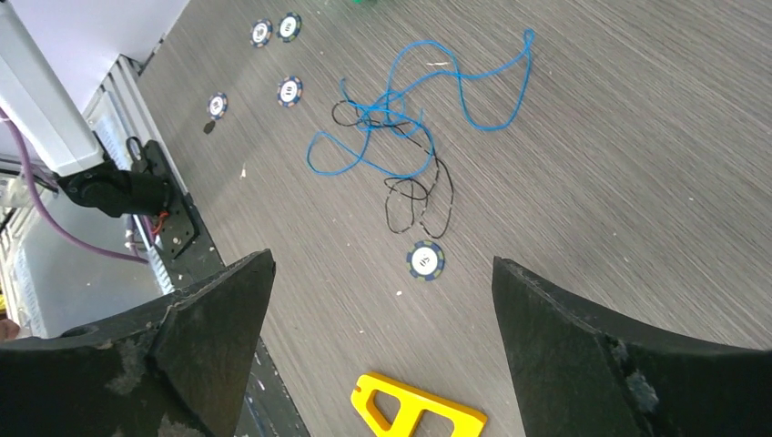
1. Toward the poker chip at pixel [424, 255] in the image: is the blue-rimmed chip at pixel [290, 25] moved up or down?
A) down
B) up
A
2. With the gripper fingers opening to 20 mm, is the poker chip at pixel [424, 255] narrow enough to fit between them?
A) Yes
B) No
B
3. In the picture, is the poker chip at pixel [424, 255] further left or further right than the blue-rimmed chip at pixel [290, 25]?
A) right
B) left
A
